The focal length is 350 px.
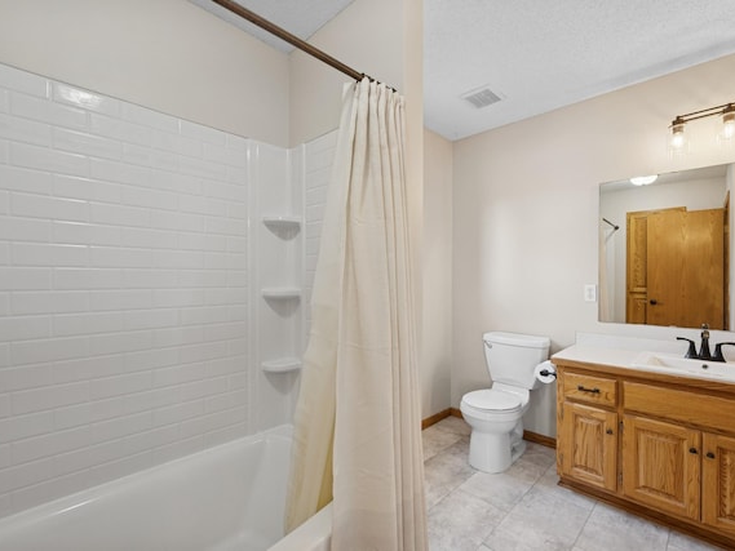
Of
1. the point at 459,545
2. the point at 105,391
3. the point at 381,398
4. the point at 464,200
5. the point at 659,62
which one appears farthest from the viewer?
the point at 464,200

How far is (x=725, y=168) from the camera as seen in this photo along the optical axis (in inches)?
76.4

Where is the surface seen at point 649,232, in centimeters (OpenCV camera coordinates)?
(186, -28, 222)

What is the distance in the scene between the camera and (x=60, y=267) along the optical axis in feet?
4.34

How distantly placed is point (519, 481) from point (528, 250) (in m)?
1.65

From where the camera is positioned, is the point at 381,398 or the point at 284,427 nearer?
the point at 381,398

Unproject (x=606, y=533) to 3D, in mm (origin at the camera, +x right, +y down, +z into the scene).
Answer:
(1221, 1318, 1725)

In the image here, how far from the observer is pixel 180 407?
1604 mm

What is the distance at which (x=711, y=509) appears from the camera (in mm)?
1589

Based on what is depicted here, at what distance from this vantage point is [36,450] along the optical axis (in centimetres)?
129

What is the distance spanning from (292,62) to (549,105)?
1.88m

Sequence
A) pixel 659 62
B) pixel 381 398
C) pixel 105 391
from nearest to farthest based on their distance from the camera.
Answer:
pixel 381 398, pixel 105 391, pixel 659 62

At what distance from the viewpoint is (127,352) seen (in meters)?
1.47

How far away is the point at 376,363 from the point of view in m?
1.14

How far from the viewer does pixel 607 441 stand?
190 cm

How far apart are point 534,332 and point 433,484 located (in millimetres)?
1359

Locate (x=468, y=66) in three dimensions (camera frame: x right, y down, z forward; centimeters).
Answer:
(62, -128, 211)

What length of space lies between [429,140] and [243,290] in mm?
2116

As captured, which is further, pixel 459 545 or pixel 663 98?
pixel 663 98

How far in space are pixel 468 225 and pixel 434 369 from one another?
1344mm

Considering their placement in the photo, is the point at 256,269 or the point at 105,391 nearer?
the point at 105,391

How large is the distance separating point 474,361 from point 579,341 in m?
0.90

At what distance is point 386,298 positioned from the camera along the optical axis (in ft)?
3.83
